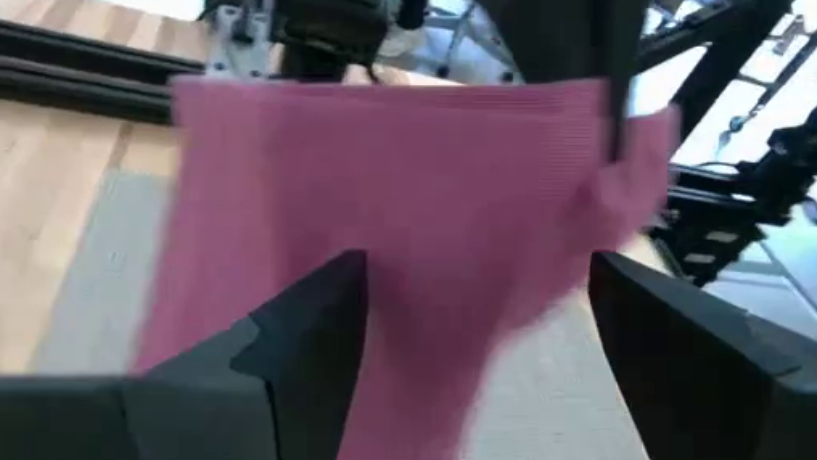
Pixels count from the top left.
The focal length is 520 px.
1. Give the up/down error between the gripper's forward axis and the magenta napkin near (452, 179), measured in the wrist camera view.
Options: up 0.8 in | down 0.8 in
up 0.8 in
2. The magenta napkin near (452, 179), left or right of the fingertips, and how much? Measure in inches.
Left 0.3 in
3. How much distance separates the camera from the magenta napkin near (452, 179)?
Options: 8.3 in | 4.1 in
4.1 in
